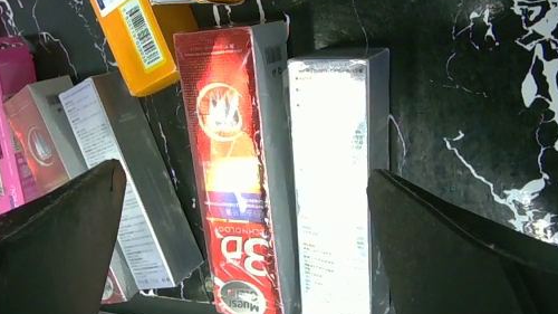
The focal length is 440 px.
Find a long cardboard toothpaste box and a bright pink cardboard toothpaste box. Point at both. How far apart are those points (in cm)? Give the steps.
Long cardboard toothpaste box: pixel (156, 244), depth: about 32.6 cm
Bright pink cardboard toothpaste box: pixel (5, 64), depth: about 38.7 cm
Offset in the image plane: about 20.5 cm
Depth offset = 38.7 - 32.6 = 6.1 cm
Straight-line distance = sqrt(offset in the image plane^2 + depth offset^2) = sqrt(20.5^2 + 6.1^2) = 21.4 cm
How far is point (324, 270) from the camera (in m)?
0.25
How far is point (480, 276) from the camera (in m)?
0.08
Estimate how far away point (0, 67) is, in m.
0.38
